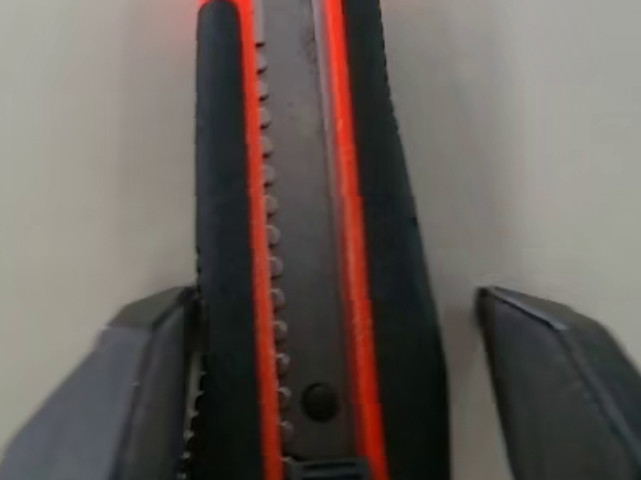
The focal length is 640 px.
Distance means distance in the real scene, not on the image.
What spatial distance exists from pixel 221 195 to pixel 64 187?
0.03m

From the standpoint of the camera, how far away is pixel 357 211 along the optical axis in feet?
0.30

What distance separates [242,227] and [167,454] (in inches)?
1.28

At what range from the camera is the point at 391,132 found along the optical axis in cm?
9.6

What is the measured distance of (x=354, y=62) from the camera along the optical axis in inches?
3.88

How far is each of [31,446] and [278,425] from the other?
34 millimetres

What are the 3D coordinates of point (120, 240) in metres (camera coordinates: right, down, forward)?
(-0.033, 0.000, 0.103)

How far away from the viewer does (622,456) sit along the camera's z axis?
0.208ft

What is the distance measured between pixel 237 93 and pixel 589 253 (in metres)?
0.06

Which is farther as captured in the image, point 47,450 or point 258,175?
point 258,175

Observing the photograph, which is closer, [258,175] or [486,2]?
[258,175]

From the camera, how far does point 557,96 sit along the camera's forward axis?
11.4 centimetres

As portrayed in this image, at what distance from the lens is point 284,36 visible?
105 mm

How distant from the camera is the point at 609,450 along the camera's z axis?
0.07 metres

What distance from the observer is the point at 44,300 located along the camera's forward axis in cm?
9.9

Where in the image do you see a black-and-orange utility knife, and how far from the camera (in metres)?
[312,244], 0.096 metres

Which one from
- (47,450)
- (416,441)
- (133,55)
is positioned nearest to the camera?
(47,450)

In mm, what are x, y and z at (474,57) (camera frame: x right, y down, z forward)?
(27, -32, 115)
